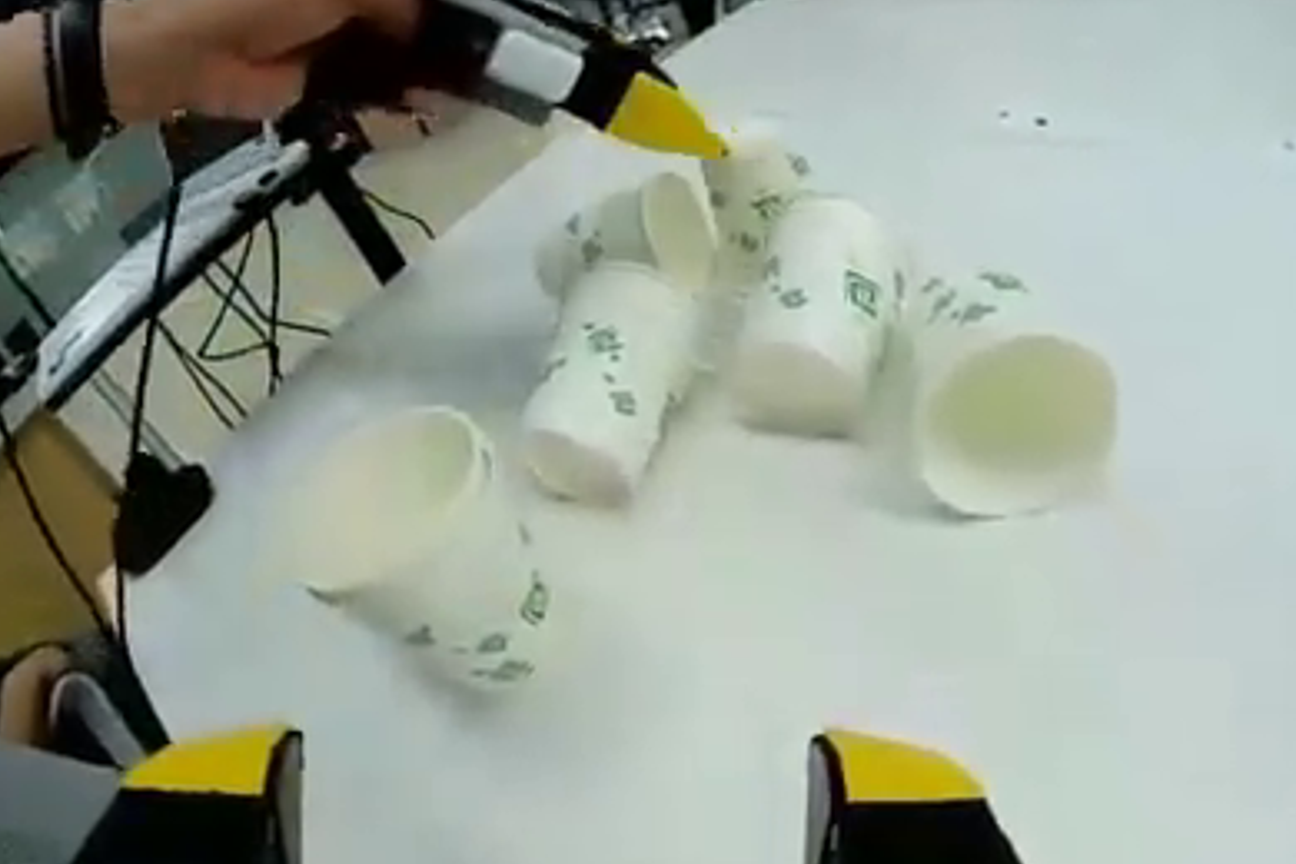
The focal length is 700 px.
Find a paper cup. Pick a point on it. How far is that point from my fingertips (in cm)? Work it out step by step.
Where the fingertips would meet: pixel (608, 682), depth ≈ 12.8 cm
Paper cup: pixel (466, 603), depth ≈ 19.9 cm
Forward = object depth - fingertip depth = 19.9 - 12.8 = 7.1 cm
Right of the fingertips ≈ -3.6 cm
Down from the fingertips ≈ 0.5 cm
Distance = sqrt(forward^2 + right^2 + down^2) = sqrt(7.1^2 + (-3.6)^2 + 0.5^2) = 8.0 cm
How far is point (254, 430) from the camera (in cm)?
51.4
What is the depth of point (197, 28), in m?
0.213
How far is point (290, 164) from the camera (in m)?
0.468
